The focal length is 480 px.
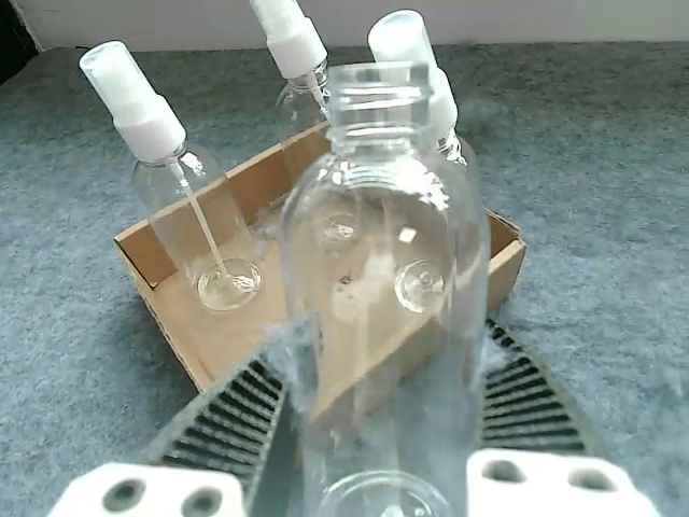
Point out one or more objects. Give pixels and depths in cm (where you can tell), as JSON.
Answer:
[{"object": "cardboard box", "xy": [163, 284], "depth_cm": 28.8}, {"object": "clear bottle", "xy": [382, 270]}]

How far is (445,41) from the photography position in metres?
0.425

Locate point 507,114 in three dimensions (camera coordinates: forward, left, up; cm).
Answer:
(35.3, -11.8, 10.4)

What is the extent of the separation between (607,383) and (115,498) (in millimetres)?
213

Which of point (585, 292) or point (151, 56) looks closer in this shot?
point (585, 292)

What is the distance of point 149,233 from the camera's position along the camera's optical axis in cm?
26.9

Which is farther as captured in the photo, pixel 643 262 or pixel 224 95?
pixel 224 95

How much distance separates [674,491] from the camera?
0.189m

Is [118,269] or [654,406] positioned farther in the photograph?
[118,269]

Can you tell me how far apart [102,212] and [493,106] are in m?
0.293

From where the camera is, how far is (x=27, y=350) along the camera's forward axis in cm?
27.5

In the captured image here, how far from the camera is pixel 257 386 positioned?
0.107 m

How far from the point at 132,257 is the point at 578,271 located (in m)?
0.242

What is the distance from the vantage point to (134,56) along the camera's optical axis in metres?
0.491

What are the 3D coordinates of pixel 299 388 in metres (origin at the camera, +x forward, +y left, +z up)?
(0.108, 0.010, -0.029)

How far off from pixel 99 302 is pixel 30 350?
0.143 ft

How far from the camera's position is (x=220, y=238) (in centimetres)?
24.1

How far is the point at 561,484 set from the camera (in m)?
0.073
